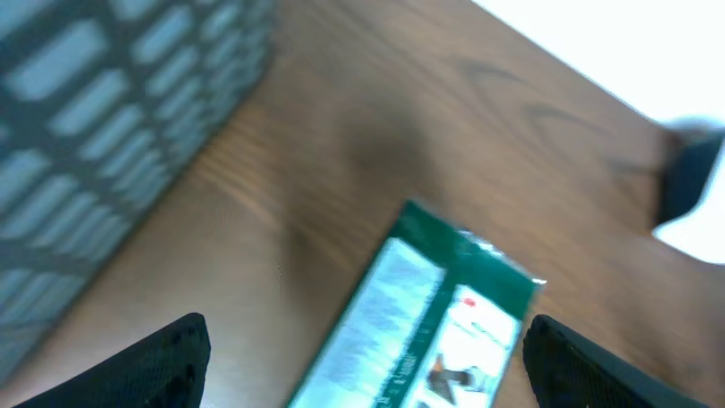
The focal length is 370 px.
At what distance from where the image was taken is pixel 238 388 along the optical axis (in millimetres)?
251

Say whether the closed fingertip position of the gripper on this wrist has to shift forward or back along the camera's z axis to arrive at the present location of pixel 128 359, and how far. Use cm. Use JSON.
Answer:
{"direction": "back", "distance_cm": 2.8}

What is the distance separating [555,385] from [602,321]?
32.8cm

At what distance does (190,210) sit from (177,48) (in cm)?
15.6

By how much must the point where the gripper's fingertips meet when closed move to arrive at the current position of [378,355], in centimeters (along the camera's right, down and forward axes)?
(1.1, 7.6, 17.3)

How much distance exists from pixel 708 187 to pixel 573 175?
116 mm

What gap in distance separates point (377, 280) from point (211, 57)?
0.190 m

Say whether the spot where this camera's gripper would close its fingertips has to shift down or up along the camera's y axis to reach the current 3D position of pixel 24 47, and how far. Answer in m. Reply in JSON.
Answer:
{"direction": "up", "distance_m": 0.072}

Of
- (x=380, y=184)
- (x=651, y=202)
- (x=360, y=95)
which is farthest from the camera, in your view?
(x=651, y=202)

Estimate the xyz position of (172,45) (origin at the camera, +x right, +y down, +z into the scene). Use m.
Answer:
(-0.076, -0.063, 0.145)

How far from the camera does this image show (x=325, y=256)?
0.293 meters

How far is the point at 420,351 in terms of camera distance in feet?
0.911

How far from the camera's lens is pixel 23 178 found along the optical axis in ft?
0.369

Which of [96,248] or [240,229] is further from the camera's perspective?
[240,229]

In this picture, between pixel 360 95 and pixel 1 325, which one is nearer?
pixel 1 325

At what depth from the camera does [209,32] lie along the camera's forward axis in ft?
0.541

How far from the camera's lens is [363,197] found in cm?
31.7

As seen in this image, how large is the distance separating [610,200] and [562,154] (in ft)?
0.232

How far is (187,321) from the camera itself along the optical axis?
8.6cm

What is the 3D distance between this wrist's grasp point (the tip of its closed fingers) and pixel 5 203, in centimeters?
11.7

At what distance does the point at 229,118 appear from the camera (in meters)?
0.307

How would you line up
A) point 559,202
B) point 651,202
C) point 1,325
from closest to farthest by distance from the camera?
point 1,325 < point 559,202 < point 651,202

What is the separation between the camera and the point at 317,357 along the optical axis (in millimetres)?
264

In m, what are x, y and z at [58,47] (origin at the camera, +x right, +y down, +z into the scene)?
(-0.082, -0.042, 0.097)

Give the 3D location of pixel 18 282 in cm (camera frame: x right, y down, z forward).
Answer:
(-13.7, 3.1, 14.5)

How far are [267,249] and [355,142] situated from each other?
122mm

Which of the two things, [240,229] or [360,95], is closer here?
[240,229]
